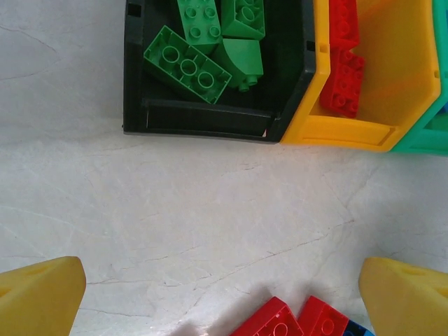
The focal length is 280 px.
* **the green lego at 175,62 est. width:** 1.4 inches
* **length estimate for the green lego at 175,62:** 2.5 inches
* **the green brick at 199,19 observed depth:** 8.5 inches
